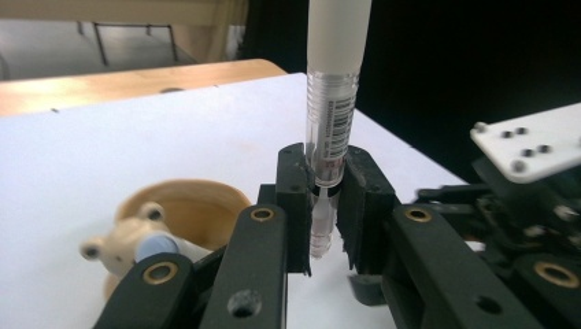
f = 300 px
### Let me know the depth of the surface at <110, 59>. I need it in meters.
Approx. 1.703 m

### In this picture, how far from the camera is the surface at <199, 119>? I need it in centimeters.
Approx. 36.7 cm

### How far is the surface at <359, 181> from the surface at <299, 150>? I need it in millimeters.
Approx. 29 mm

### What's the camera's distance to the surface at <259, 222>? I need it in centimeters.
Approx. 6.9 cm

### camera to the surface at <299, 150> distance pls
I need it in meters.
Approx. 0.104 m

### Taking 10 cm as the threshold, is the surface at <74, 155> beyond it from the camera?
Yes

